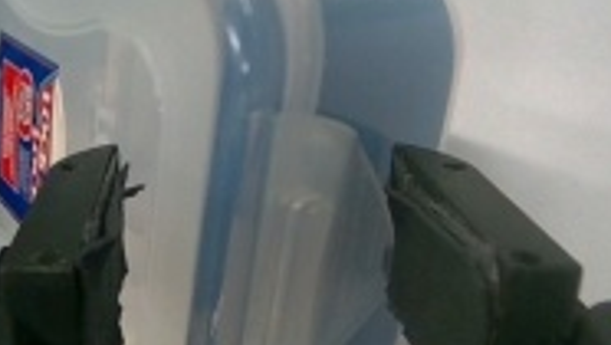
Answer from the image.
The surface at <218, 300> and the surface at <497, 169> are 8.2 cm apart.
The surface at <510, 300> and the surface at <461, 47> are 10.1 cm apart.
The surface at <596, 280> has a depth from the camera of 12.9 cm.
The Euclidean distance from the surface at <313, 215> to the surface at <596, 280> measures 6.5 cm.
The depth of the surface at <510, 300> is 7.4 cm.
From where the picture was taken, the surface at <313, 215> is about 8.6 cm away.
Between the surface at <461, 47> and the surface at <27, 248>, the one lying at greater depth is the surface at <461, 47>.
